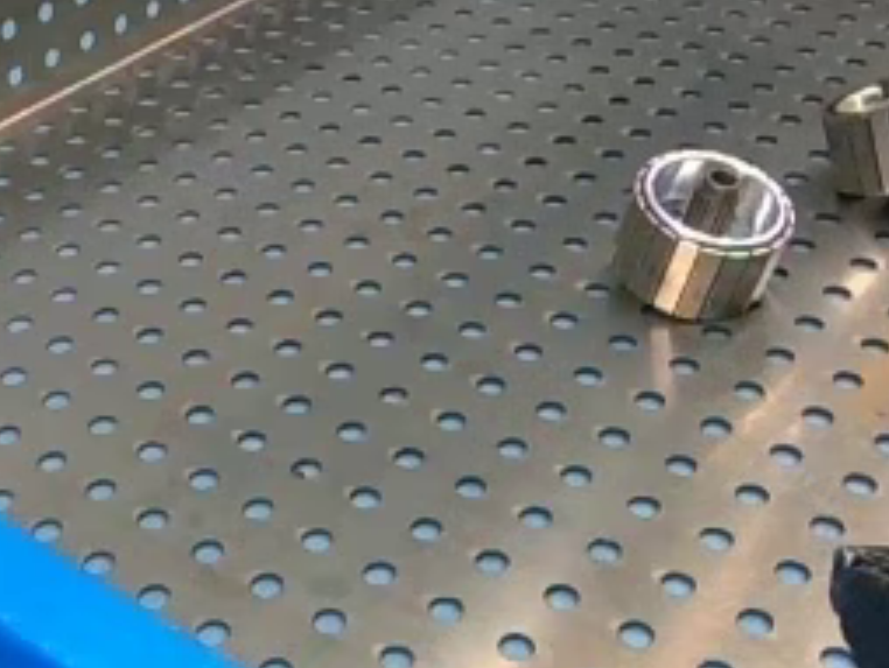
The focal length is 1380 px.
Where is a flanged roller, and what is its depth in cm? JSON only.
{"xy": [708, 225], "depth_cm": 32.1}
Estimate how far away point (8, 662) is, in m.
0.174
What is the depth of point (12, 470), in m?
0.281
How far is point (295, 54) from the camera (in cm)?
43.9
